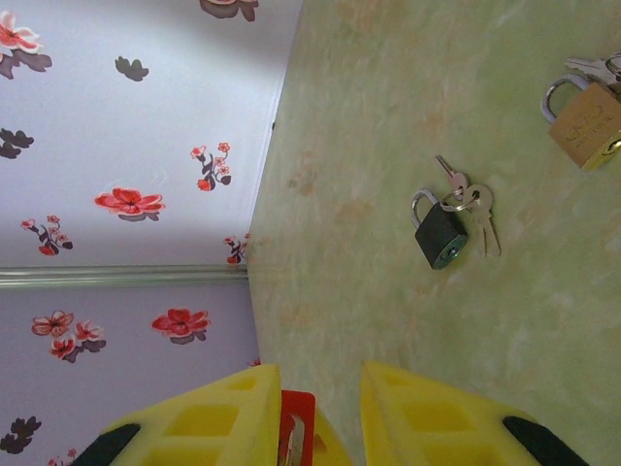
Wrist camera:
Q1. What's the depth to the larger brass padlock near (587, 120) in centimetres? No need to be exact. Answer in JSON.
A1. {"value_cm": 15}

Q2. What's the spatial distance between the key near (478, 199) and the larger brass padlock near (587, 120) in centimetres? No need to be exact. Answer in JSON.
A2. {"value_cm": 7}

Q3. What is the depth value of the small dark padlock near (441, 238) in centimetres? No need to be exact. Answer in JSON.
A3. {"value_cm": 22}

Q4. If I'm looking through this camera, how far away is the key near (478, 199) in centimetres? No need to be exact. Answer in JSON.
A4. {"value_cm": 21}

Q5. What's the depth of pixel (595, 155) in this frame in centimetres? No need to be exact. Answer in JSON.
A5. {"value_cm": 15}

